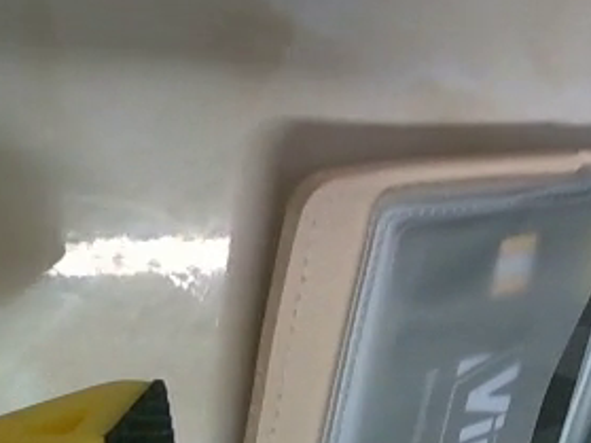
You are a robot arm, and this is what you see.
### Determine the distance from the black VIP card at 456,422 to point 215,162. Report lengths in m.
The distance is about 0.070 meters.

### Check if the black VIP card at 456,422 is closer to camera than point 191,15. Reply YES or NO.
NO

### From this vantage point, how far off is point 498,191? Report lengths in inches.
Its depth is about 5.3 inches.

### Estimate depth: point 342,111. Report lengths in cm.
Looks like 12.1 centimeters.

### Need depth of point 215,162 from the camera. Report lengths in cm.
The camera is 11.5 centimeters from point 215,162.

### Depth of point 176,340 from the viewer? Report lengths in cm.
It's roughly 12.5 centimeters from the lens.

